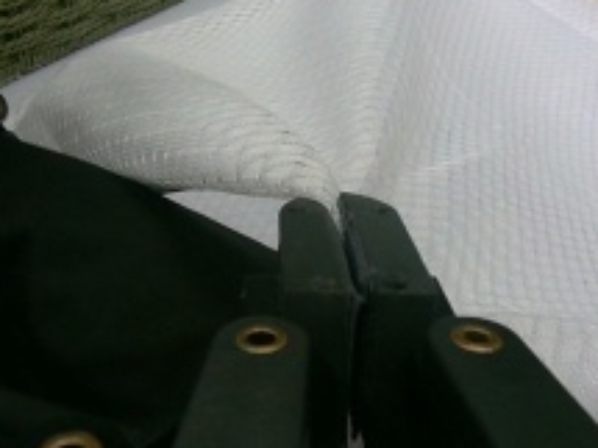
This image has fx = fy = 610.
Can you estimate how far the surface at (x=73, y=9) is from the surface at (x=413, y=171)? 189 mm
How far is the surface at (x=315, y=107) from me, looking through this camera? 304 mm
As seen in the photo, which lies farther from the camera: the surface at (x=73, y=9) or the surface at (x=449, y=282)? the surface at (x=73, y=9)
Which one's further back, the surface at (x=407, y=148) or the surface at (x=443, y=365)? the surface at (x=407, y=148)
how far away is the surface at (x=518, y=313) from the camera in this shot 242 mm
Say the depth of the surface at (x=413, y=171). 283 mm
